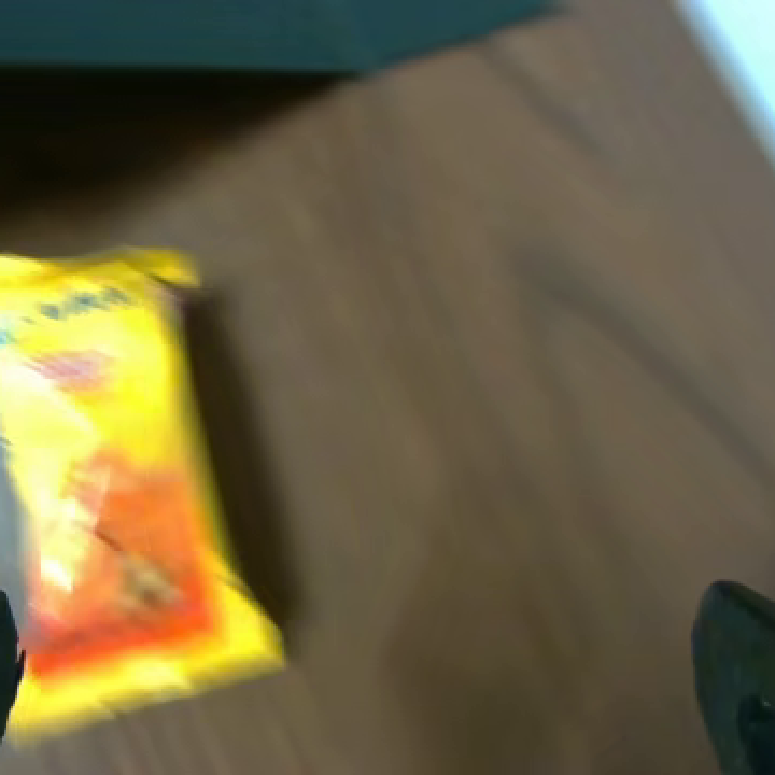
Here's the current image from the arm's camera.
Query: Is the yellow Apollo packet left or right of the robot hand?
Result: left
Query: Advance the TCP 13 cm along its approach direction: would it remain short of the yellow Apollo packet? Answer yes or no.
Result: no
